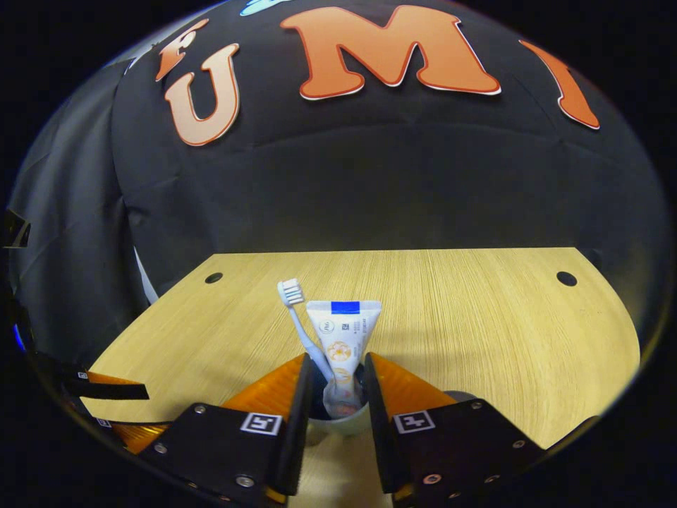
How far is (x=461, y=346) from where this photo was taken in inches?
8.90

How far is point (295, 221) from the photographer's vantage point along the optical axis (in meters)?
0.508

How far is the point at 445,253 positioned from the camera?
43.5cm

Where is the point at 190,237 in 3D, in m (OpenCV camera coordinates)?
(-0.452, -0.062, 0.587)

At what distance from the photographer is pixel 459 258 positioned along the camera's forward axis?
40.9 centimetres

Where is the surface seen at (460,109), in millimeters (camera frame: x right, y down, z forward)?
(210, -281, 266)

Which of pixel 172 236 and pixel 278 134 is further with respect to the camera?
pixel 172 236

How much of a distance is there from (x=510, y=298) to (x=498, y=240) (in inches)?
7.19

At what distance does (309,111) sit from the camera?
34.4cm

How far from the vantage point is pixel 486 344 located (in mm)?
217

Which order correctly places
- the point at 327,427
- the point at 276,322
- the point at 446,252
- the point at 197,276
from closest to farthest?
the point at 327,427
the point at 276,322
the point at 446,252
the point at 197,276

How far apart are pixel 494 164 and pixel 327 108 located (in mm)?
325

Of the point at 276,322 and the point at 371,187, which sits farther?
the point at 371,187

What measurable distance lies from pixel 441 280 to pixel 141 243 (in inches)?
37.06

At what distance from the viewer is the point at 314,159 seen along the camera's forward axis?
0.406 metres

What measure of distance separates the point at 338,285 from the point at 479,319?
0.812 feet

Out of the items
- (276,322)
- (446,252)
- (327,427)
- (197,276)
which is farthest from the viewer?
(197,276)

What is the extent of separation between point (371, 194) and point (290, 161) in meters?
0.182

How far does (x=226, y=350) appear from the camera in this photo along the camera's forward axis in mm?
279

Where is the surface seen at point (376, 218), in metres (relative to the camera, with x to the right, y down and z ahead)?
(0.079, -0.083, 0.454)

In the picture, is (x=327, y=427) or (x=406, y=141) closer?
(x=327, y=427)

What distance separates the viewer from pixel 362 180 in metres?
0.411

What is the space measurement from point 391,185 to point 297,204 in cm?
20.5
